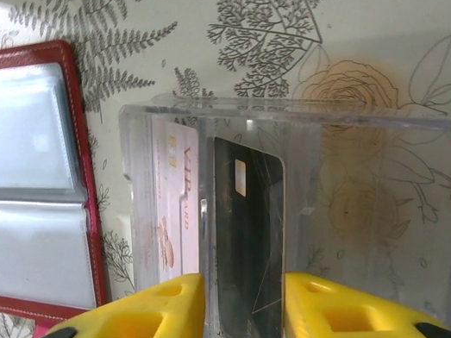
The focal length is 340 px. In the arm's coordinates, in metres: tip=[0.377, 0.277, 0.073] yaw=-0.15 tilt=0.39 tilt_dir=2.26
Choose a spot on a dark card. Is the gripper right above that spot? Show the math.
Dark card: at (248, 238)
Where the gripper would land: (255, 266)
Gap right in the picture: about -0.003 m
Gap up in the picture: about 0.008 m
Picture right, in the arm's axes = (cos(yaw), sin(yaw)) = (cos(-0.15), sin(-0.15)) = (0.989, -0.149)
Picture up, in the arm's axes = (-sin(yaw), cos(yaw)) = (0.149, 0.989)
Move = gap right * picture right + gap up * picture up = -0.003 * (0.989, -0.149) + 0.008 * (0.149, 0.989) = (-0.002, 0.008) m
New position = tip + move = (0.377, 0.277) + (-0.002, 0.008) = (0.375, 0.285) m
Length of the move = sqrt((-0.002)^2 + 0.008^2) = 0.008 m
Lined up (within 0.02 m)? 0.008 < 0.02, so yes
